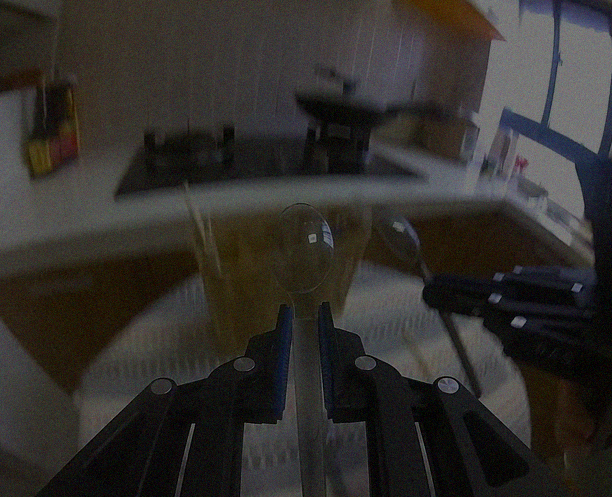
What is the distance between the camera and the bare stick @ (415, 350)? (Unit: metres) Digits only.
0.334
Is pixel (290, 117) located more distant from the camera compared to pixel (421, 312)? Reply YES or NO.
YES.
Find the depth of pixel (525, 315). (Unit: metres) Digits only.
0.099
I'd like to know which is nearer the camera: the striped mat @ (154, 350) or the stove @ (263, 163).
striped mat
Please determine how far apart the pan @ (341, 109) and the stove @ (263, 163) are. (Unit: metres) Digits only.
0.238
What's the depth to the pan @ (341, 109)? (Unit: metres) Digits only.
0.582
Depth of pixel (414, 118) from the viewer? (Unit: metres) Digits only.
1.107
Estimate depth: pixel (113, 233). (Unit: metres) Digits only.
0.298
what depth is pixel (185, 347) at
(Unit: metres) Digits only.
0.299
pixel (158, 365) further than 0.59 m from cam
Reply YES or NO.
NO.
